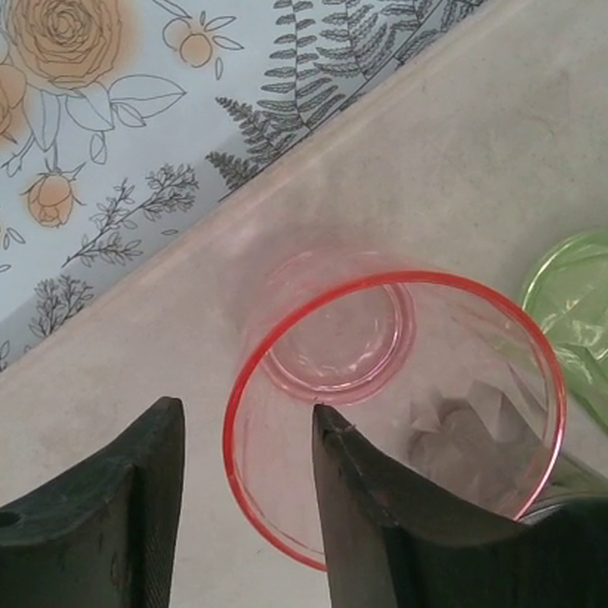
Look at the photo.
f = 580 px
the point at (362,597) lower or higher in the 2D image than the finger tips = lower
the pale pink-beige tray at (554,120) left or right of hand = right
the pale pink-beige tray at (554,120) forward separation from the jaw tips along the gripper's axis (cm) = 10.8
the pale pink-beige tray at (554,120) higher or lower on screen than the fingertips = higher
